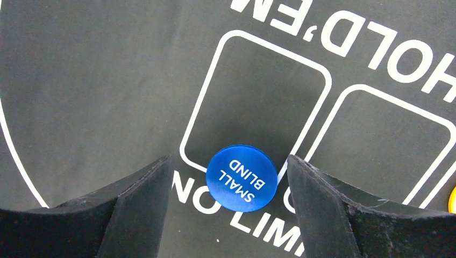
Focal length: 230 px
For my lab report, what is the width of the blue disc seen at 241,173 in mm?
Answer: approx. 48 mm
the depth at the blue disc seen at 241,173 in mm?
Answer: approx. 155 mm
